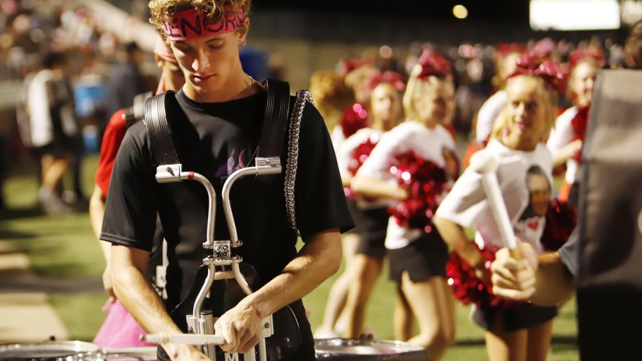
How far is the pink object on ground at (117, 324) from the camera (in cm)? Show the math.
Endpoints: (95, 343), (148, 344)
Real size ≈ 21.9 cm
Apparent size = √((148 - 95)² + (344 - 343)²) = 53 px
Focal length ≈ 1040 px
Distance = focal length × real size / apparent size = 1040 × 21.9 / 53 = 429.7 cm
